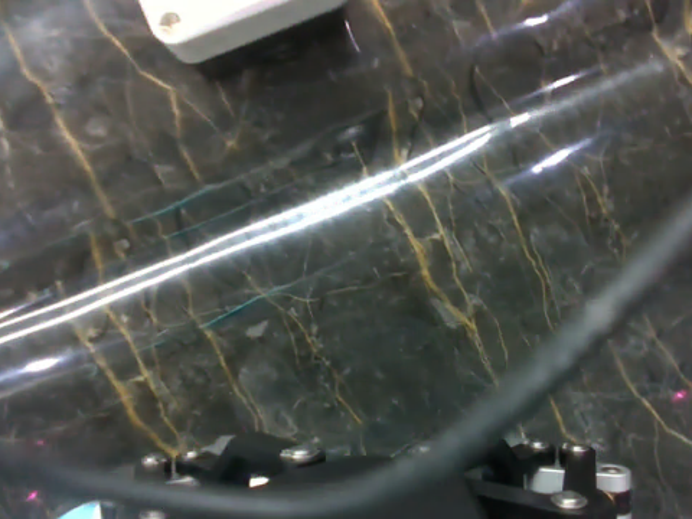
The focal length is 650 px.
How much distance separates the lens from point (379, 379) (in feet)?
0.98

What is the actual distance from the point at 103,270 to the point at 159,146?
60 mm

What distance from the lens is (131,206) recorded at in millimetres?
290

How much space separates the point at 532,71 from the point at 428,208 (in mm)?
76

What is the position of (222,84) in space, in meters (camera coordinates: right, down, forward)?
(-0.054, -0.076, 0.287)

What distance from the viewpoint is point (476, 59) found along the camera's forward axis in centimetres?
28.5

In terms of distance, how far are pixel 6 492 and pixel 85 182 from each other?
0.14 metres

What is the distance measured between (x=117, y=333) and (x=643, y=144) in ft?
0.82

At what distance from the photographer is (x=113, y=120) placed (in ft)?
0.94

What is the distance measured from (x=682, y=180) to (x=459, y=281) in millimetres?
111

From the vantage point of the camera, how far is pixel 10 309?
29.4cm

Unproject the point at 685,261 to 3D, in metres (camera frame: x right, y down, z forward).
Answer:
(0.156, 0.001, 0.293)

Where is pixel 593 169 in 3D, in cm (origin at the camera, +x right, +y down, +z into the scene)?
(11.1, -4.0, 28.7)

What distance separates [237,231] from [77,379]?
9.7cm

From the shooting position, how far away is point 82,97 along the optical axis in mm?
287

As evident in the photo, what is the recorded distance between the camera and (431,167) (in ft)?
0.94

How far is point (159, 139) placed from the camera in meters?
0.29

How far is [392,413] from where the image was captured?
0.987 ft
